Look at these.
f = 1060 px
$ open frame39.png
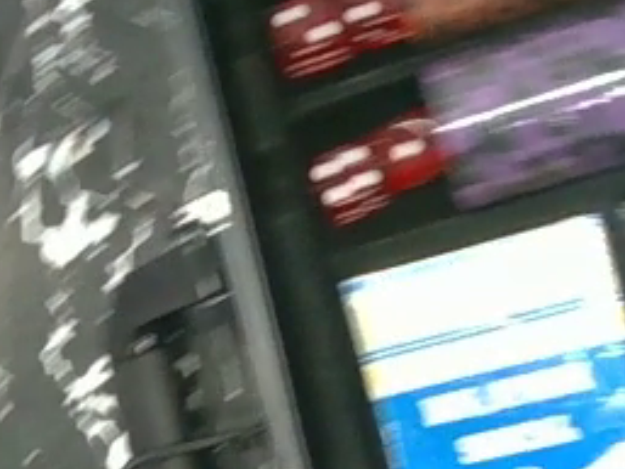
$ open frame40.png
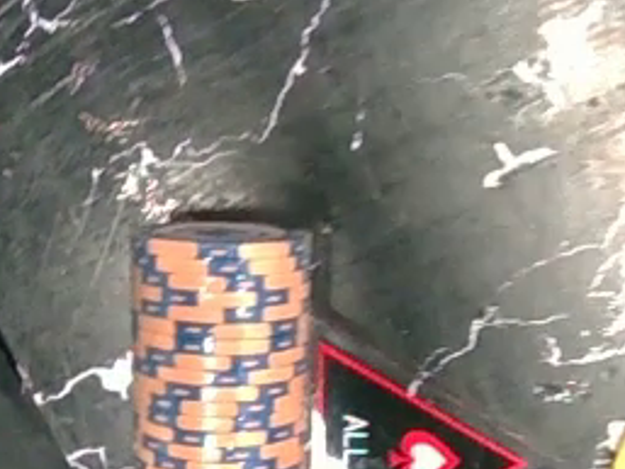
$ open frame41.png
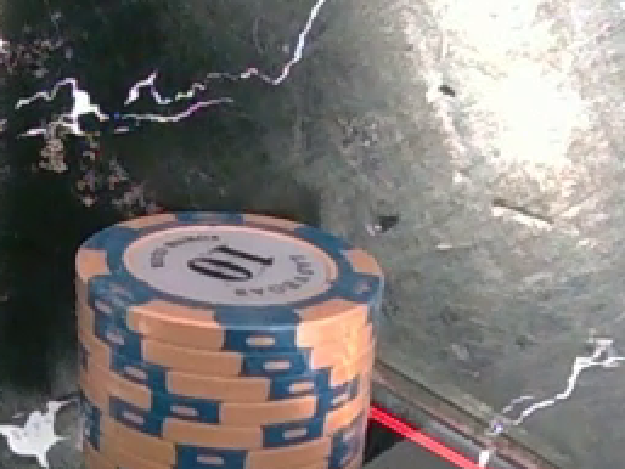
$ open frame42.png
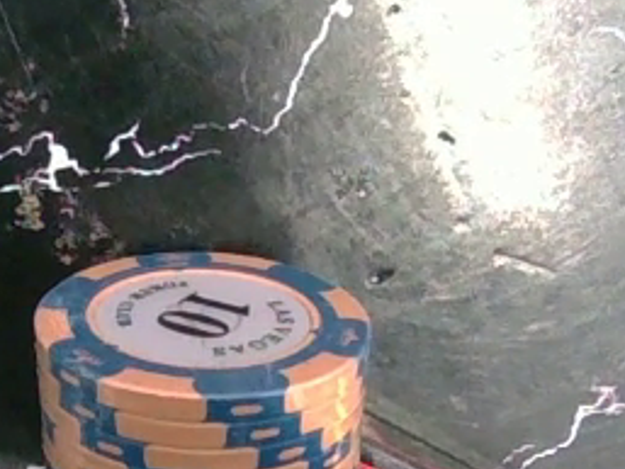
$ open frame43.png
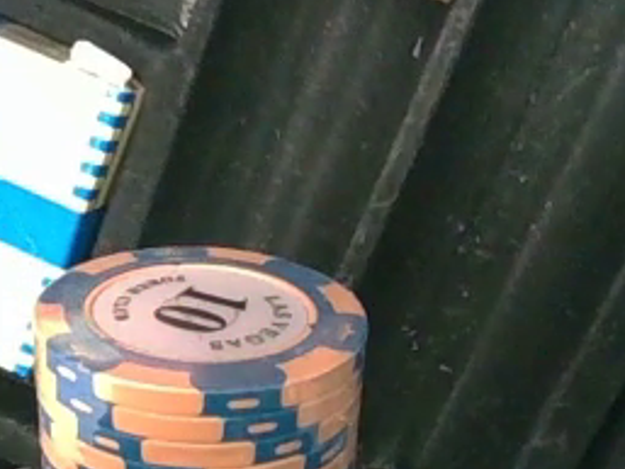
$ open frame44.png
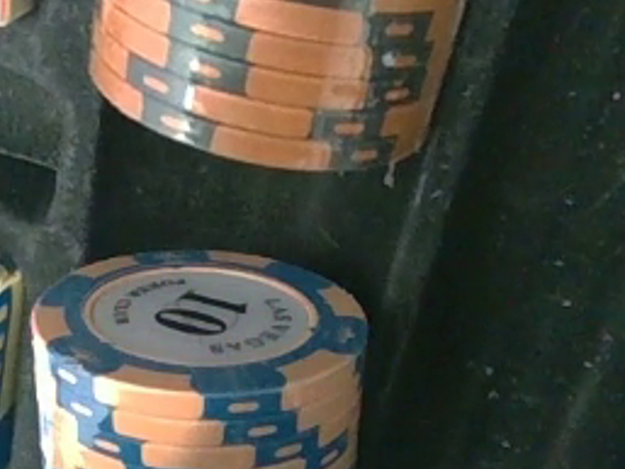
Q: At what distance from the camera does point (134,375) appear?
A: 0.112 m
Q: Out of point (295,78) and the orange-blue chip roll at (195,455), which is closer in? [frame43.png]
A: the orange-blue chip roll at (195,455)
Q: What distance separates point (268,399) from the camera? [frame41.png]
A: 0.123 m
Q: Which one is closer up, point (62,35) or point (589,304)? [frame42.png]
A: point (62,35)
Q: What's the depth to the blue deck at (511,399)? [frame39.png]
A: 0.273 m
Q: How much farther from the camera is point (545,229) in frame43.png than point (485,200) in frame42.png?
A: 0.066 m
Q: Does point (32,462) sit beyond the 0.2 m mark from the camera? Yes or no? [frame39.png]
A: yes
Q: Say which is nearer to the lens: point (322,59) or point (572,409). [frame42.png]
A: point (322,59)
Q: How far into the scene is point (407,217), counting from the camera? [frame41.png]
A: 0.161 m
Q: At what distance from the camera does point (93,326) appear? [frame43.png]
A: 0.121 m
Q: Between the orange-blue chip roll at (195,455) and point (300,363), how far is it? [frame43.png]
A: 0.016 m
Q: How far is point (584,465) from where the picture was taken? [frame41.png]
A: 0.179 m
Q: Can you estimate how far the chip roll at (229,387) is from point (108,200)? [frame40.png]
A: 0.064 m
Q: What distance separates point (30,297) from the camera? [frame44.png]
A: 0.146 m
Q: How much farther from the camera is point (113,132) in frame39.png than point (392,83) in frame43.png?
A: 0.128 m
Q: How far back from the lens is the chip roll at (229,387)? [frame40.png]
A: 0.219 m
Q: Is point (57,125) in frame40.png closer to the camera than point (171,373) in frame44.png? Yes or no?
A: no
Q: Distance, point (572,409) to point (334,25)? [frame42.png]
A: 0.070 m
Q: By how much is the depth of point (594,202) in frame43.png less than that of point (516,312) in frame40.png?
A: 0.040 m
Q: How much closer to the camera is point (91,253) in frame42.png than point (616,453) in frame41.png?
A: 0.034 m
